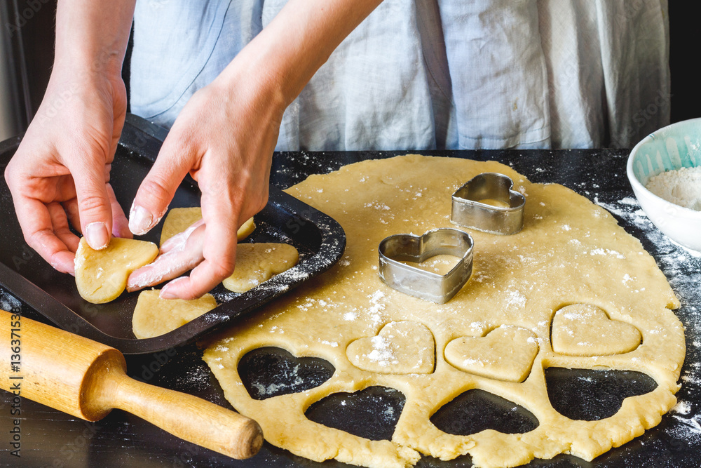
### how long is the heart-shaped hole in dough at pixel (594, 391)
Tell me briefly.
My estimate is 0.064 meters.

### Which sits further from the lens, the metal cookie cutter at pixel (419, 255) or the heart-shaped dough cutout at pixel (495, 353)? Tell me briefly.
The metal cookie cutter, it's more distant.

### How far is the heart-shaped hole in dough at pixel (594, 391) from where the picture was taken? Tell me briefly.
Looks like 0.556 meters.

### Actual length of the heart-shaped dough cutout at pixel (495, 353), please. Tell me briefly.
It's about 0.056 meters long.

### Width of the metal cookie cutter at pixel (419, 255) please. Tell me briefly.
0.061 meters wide.

